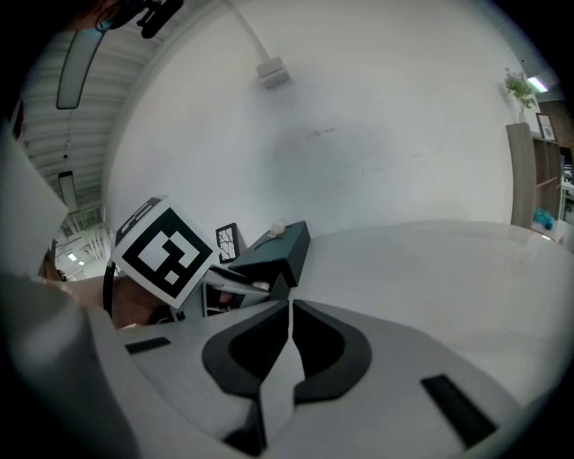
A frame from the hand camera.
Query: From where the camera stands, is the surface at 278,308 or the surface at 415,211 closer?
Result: Should be the surface at 278,308.
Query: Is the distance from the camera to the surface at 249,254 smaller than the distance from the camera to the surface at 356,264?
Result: nope
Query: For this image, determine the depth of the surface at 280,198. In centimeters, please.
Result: It's 44.4 cm away.
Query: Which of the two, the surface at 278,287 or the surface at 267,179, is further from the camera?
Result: My answer is the surface at 267,179.
